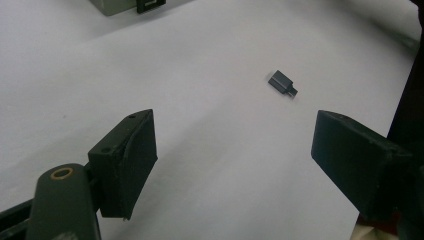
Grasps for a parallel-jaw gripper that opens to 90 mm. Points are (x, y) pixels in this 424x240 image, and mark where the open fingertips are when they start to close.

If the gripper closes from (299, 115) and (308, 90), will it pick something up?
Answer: No

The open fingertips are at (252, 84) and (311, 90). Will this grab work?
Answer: No

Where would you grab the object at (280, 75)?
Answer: [[273, 97], [290, 76]]

